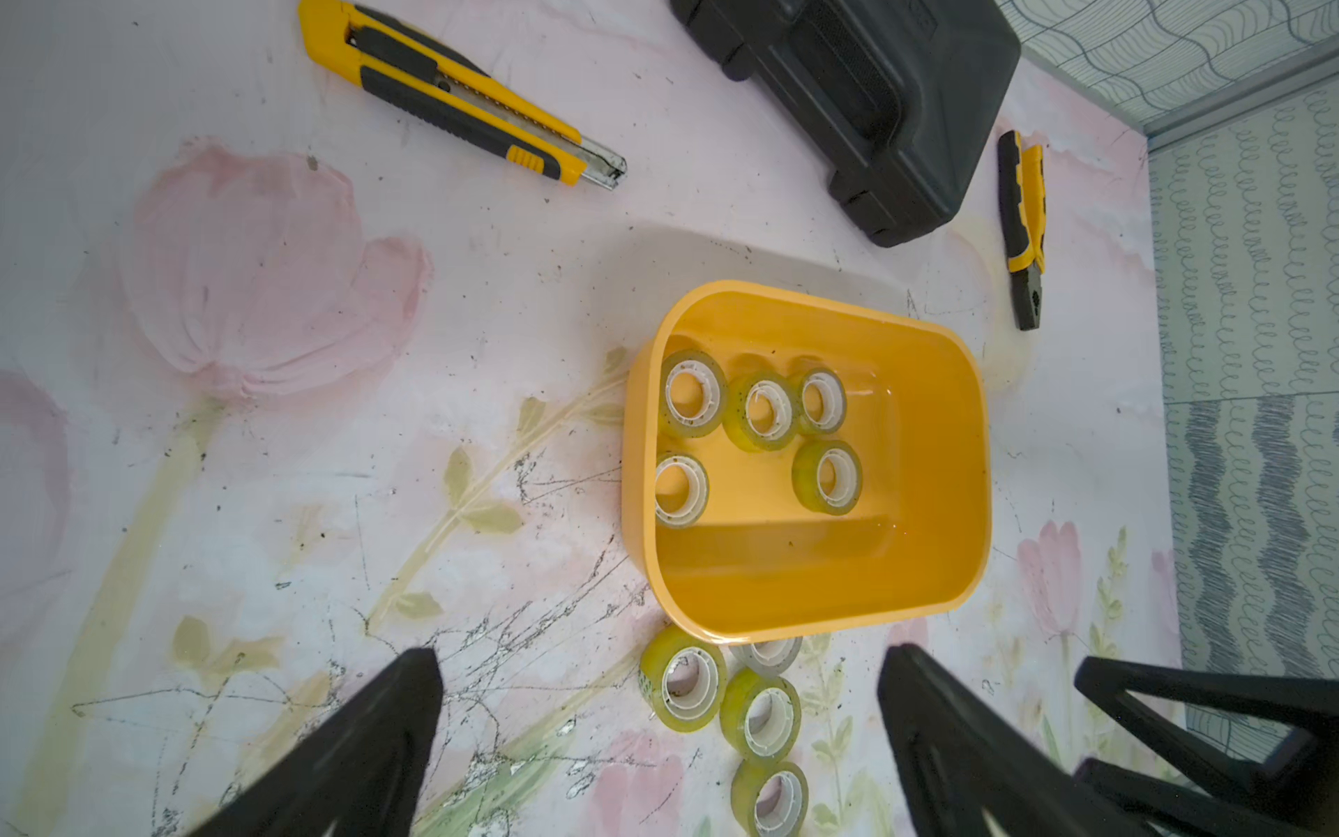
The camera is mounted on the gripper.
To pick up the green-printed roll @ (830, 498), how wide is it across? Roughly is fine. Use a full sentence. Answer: The estimated width of the green-printed roll @ (830, 498) is 5 centimeters.
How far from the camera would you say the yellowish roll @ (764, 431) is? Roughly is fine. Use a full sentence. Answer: The range from the camera to the yellowish roll @ (764, 431) is 30 centimeters.
